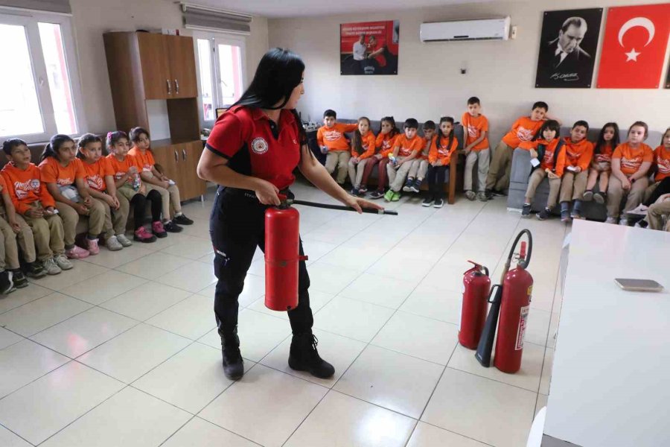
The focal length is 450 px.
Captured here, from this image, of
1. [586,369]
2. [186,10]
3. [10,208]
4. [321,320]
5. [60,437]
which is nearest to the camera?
[586,369]

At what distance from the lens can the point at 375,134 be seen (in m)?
6.30

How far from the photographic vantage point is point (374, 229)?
4.54 meters

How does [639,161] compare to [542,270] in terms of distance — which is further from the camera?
[639,161]

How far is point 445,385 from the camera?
2.15m

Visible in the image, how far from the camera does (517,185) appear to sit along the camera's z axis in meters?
5.07

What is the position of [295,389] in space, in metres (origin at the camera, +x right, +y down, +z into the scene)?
(-0.19, 0.79, 2.13)

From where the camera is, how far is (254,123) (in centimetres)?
178

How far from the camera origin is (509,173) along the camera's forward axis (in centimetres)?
582

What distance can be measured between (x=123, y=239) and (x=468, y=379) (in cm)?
324

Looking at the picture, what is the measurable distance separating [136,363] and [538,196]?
431 cm

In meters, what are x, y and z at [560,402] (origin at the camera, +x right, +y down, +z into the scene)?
(0.48, 0.38, 0.95)

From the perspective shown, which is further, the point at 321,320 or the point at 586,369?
the point at 321,320

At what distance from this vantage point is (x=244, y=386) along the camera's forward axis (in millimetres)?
2146

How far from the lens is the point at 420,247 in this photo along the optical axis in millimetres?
4004

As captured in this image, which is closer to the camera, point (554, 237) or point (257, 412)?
point (257, 412)

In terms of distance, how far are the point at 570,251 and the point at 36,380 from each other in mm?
2536

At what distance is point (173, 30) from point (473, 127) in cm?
384

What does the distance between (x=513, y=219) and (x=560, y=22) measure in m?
2.45

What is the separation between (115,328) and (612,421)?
101 inches

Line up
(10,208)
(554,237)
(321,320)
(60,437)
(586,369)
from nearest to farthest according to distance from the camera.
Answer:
(586,369)
(60,437)
(321,320)
(10,208)
(554,237)

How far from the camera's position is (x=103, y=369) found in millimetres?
2271

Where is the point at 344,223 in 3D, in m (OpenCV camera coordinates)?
(0.10, 0.00, 4.75)
